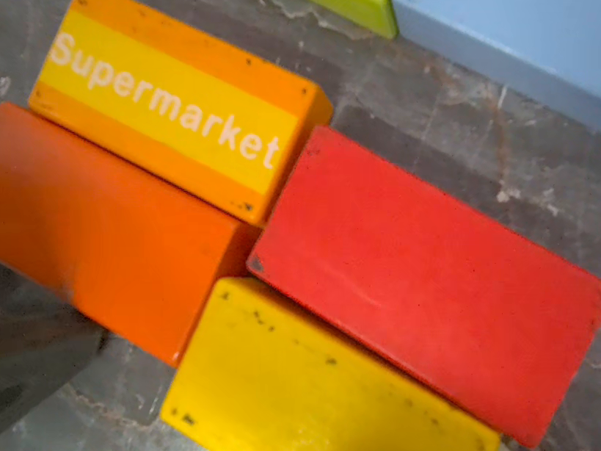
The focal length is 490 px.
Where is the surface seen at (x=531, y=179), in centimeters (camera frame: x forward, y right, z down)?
(9.3, 4.6, -0.9)

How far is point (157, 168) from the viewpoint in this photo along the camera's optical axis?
107 millimetres

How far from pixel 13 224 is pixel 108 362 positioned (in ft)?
0.110

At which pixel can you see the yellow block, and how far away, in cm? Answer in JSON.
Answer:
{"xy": [326, 430], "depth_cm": 8.8}

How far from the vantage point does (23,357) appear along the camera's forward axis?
0.330ft

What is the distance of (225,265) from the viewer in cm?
10.2

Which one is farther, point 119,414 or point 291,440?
point 119,414

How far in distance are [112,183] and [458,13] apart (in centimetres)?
7.5

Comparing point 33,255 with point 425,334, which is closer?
point 425,334

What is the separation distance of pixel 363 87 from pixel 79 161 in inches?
2.39

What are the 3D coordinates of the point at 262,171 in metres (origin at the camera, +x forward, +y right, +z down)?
(0.099, -0.006, -0.009)

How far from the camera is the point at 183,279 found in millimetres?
102

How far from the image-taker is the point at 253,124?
10.0 centimetres

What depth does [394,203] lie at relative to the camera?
0.087 m

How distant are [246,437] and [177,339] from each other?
2.3cm

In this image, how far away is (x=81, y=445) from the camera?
0.392ft

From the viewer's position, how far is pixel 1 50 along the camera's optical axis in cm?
13.9
